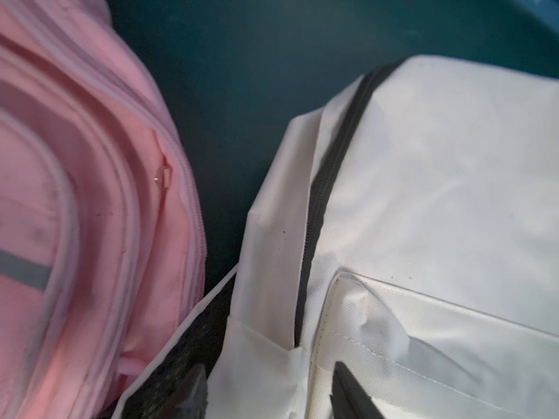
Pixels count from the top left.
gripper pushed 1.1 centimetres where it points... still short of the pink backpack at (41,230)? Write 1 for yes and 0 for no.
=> 1
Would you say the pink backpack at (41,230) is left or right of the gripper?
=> From the hand's current position, the pink backpack at (41,230) is to the left.
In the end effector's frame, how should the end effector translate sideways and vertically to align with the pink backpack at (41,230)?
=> Aligning the claw with the pink backpack at (41,230) in the gripper frame takes 9.7 centimetres left and 4.0 centimetres up.
